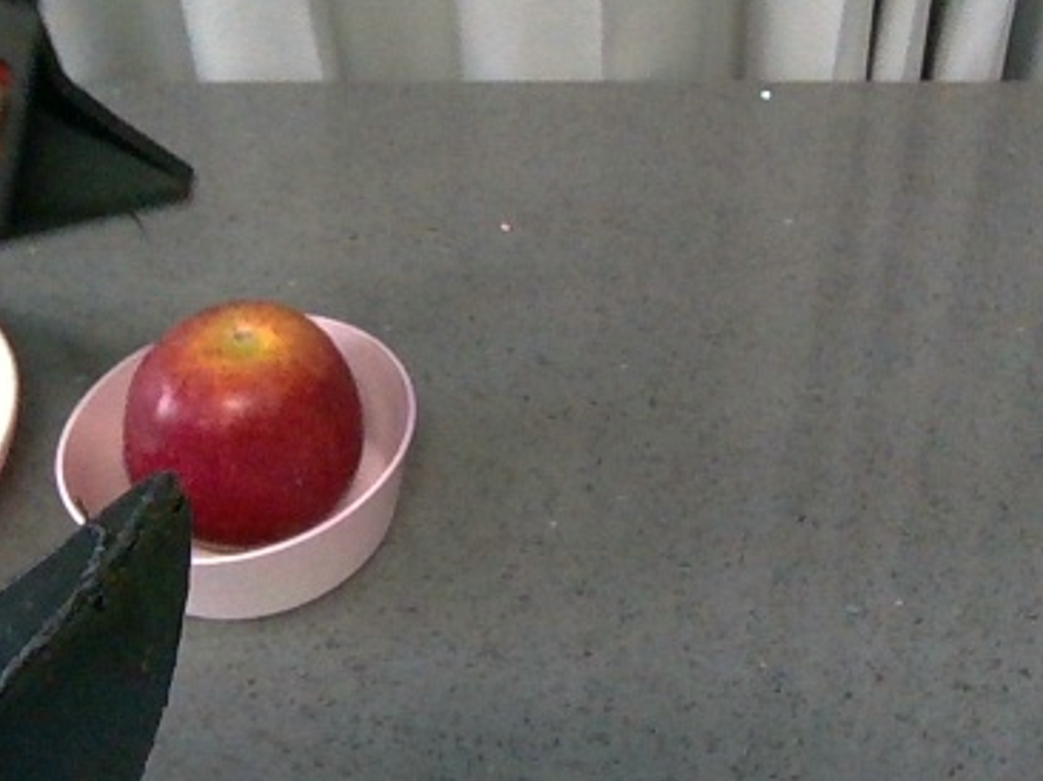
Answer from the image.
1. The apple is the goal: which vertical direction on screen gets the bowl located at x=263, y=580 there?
up
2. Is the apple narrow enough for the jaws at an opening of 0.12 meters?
yes
